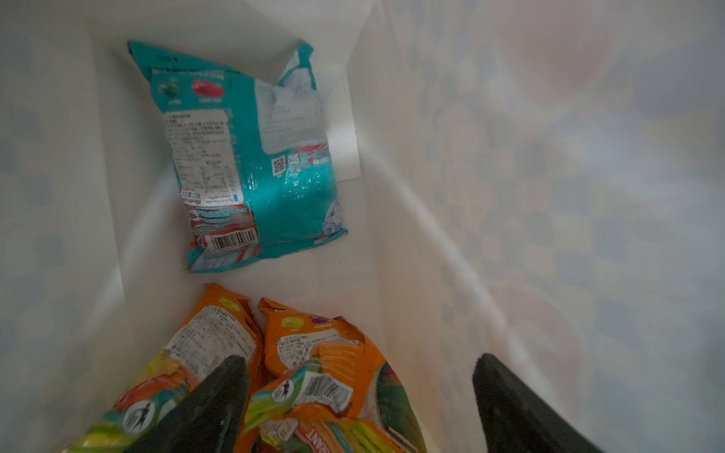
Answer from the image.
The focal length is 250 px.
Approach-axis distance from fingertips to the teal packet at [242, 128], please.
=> Approximately 117 mm.
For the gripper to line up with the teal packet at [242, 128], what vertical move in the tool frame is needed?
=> 67 mm up.
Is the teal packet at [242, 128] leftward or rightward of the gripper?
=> Left.
